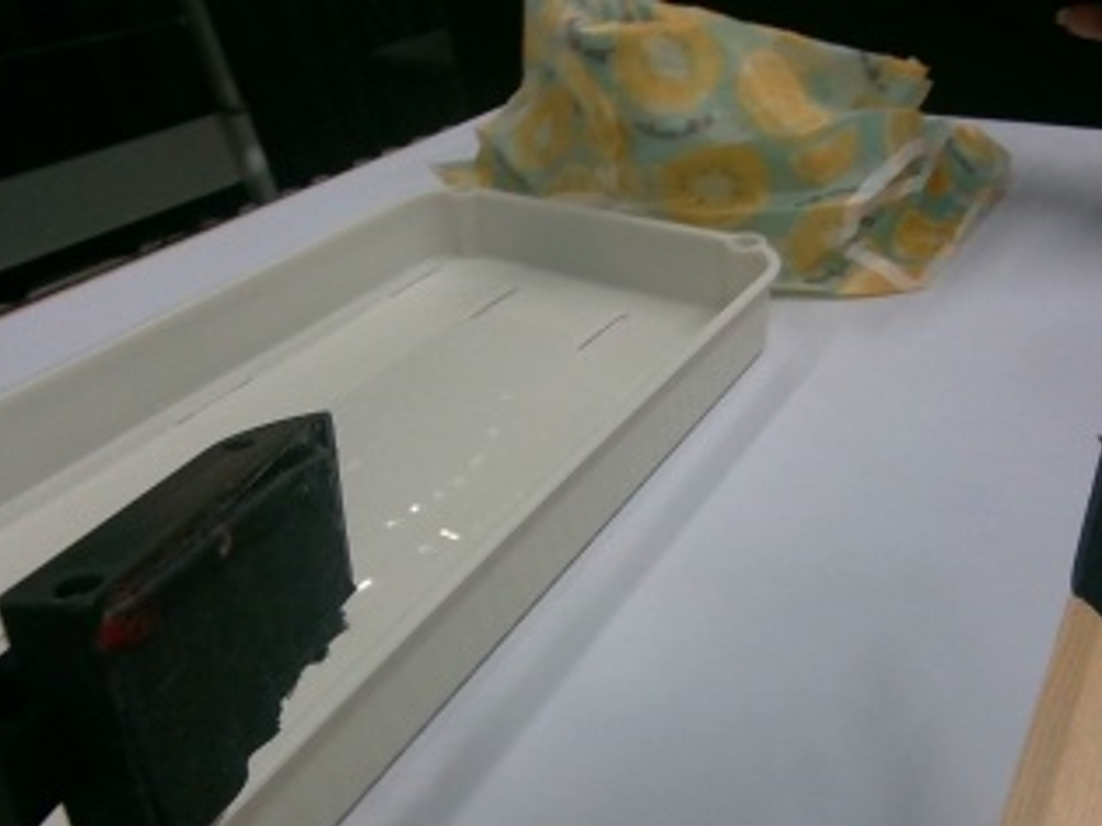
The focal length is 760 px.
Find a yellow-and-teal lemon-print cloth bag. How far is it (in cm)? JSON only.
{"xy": [694, 117], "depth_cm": 32.1}
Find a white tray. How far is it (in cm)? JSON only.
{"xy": [512, 334], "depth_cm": 34.4}
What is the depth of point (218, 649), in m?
0.07
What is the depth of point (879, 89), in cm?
33.9
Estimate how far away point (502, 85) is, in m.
1.15
